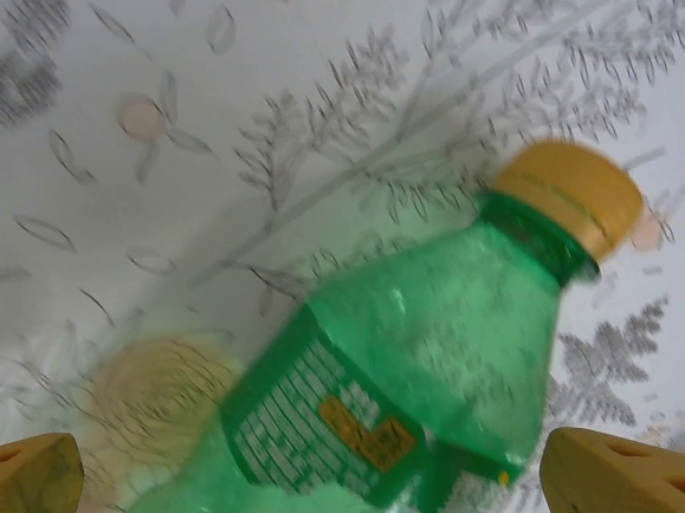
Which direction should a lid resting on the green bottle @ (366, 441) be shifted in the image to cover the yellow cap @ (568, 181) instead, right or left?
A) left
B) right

B

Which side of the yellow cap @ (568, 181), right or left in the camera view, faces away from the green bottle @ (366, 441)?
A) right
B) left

A

